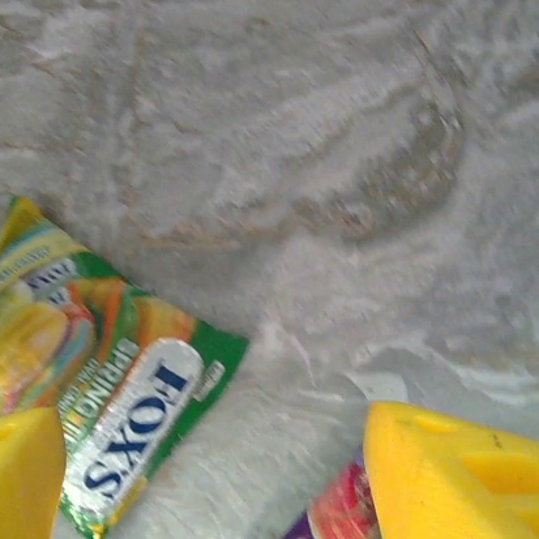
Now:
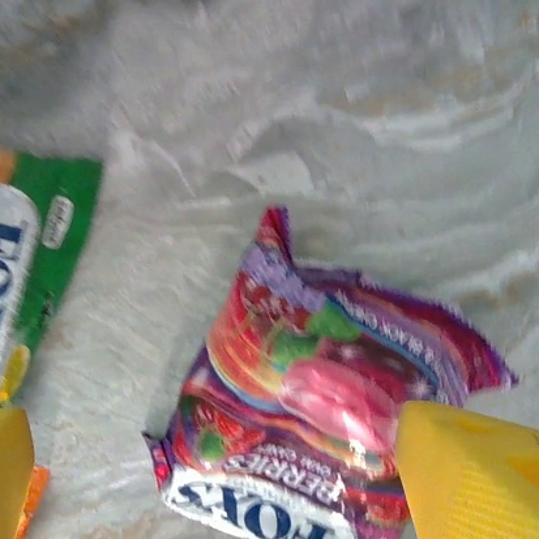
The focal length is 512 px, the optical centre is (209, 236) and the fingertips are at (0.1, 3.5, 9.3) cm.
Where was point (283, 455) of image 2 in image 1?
out of view
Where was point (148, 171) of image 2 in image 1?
[283, 357]
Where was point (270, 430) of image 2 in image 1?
out of view
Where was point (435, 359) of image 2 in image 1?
out of view
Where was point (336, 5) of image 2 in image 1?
[451, 279]
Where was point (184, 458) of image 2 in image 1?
out of view
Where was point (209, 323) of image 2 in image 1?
[299, 497]
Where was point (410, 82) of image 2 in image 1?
[494, 348]
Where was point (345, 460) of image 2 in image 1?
out of view
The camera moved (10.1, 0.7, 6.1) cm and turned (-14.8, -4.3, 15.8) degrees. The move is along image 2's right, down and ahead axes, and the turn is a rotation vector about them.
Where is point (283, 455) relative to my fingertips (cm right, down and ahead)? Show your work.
Same point in image 1: out of view, so can't triangulate
Depth: about 21.5 cm
Right of the camera = (x - centre x) * depth / focal length = (283 - 209) * 21.5 / 512 = 3.1 cm
Down from the camera = (y - centre y) * depth / focal length = (455 - 236) * 21.5 / 512 = 9.2 cm
Offset = (right, down, depth) - fingertips = (3.1, 9.2, 21.5) - (0.1, 3.5, 9.3) = (3.0, 5.7, 12.2) cm
Is that point where the fingertips would close? no
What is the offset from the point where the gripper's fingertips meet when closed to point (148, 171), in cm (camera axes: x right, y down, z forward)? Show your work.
Same point in image 1: (283, 357)
Lens distortion: small
With the camera's turn undone = (283, 357) rotated by (14.8, 4.3, -15.8) degrees = (332, 195)
Shift in x = 332 - 148 = 184 px
Pixels from centre = 332 - 209 = 123 px
Depth = (focal length * move right - pixels from centre * move ahead) / shift = (512 * 10.1 - 123 * 6.1) / 184 = (5171.2 - 750.3) / 184 = 4420.9 / 184 = 24.0 cm
Right of the camera = (x - centre x) * depth / focal length = (148 - 209) * 24.0 / 512 = -2.9 cm
Down from the camera = (y - centre y) * depth / focal length = (171 - 236) * 24.0 / 512 = -3.0 cm
Offset = (right, down, depth) - fingertips = (-2.9, -3.0, 24.0) - (0.1, 3.5, 9.3) = (-3.0, -6.5, 14.7) cm
Is that point where the fingertips would close? no
